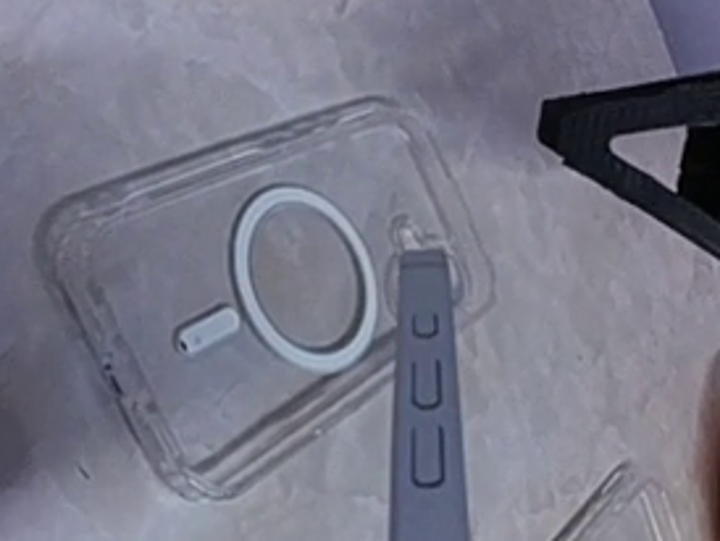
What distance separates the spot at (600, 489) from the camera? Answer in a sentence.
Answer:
The spot at (600, 489) lies at roughly 0.36 meters from the camera.
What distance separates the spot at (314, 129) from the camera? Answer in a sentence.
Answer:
The spot at (314, 129) lies at roughly 0.29 meters from the camera.
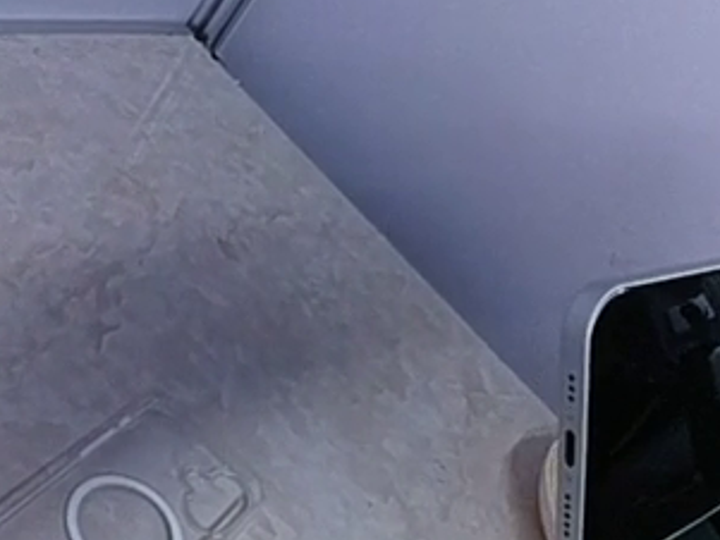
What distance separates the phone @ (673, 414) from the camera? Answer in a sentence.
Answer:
The phone @ (673, 414) lies at roughly 0.19 meters from the camera.
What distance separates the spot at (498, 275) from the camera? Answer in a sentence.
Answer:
The spot at (498, 275) lies at roughly 0.75 meters from the camera.
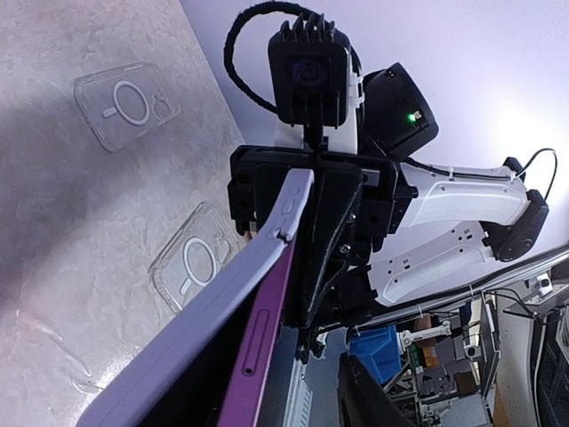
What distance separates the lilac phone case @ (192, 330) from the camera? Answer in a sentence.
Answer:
The lilac phone case @ (192, 330) lies at roughly 0.07 meters from the camera.
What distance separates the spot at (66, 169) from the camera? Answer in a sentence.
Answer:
The spot at (66, 169) lies at roughly 0.20 meters from the camera.
